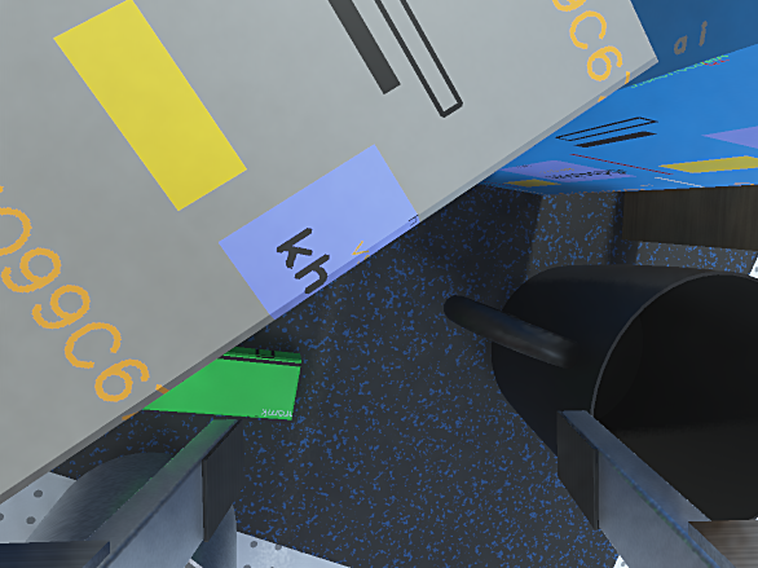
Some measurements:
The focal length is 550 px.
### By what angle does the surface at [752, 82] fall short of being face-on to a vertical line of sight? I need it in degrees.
approx. 90 deg

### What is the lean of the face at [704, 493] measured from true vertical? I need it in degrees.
approx. 3 deg

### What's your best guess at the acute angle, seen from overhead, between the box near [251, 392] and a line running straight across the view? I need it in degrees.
approx. 10 deg

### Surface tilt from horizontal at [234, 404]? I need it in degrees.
approx. 0 deg

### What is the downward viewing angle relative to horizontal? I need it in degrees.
approx. 76 deg

